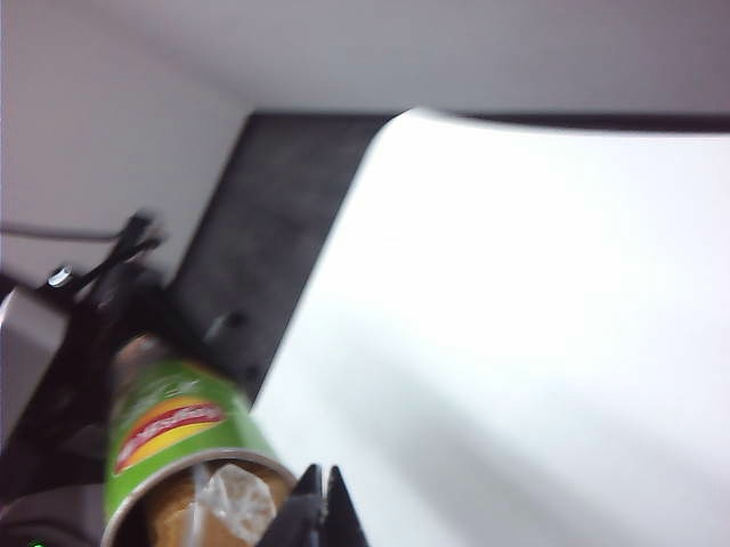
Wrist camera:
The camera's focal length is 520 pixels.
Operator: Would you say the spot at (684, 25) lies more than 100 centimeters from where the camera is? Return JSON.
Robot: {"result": false}
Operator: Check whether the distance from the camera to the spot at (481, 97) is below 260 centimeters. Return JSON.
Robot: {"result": true}
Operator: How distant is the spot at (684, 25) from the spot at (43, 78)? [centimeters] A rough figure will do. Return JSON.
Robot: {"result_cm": 238}
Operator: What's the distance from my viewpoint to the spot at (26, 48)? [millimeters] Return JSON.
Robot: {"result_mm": 2126}
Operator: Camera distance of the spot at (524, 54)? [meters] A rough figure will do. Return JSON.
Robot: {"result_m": 1.05}
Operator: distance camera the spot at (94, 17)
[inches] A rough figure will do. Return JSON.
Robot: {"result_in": 87}
